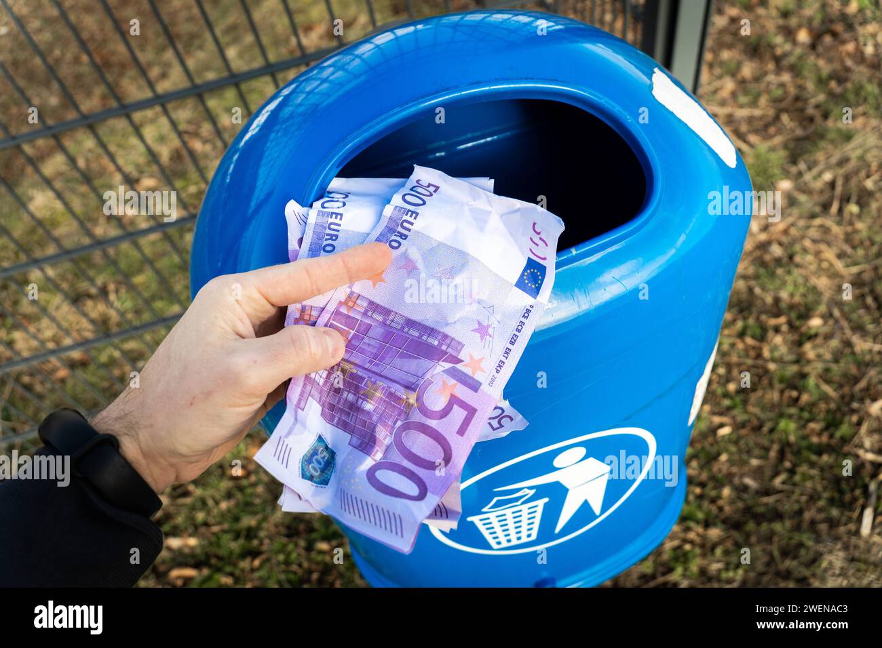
| the black wristband @ (99,461) longest dimension | 2.6in |
| the crumpled banknote @ (417,357) longest dimension | 5.9in |
| the black wristband @ (99,461) - width | 0.9in |
| dist the black wristband @ (99,461) to the crumpled banknote @ (417,357) | 6.2in |
| the crumpled banknote @ (417,357) width | 3.6in |
